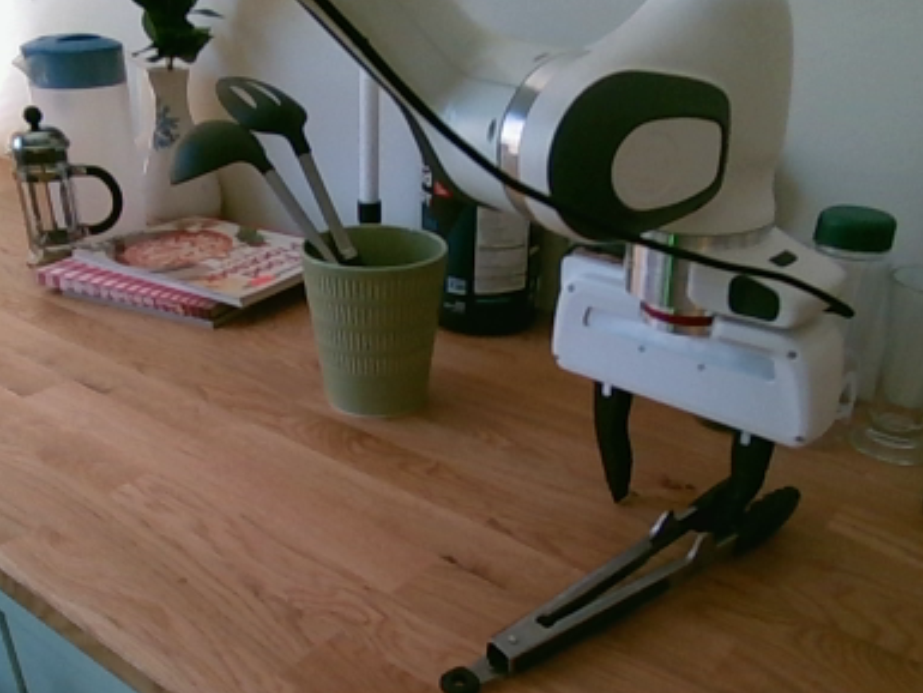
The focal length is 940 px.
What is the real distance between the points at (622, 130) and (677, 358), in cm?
18.6
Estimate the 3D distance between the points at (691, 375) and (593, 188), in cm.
17.5
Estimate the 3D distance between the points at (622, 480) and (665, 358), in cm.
11.6
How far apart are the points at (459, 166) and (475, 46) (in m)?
0.07
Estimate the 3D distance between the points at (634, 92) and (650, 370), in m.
0.21
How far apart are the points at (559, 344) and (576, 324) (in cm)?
2.3
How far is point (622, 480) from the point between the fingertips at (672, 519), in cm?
4.6
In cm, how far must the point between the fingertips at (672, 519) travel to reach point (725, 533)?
5.1
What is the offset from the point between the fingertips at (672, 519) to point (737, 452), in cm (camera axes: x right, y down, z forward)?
2.1, -4.6, -7.6
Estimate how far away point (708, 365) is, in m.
0.59
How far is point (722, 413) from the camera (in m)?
0.60
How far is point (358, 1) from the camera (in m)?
0.49
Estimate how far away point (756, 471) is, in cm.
62.1
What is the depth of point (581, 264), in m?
0.66
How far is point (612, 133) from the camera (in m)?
0.46
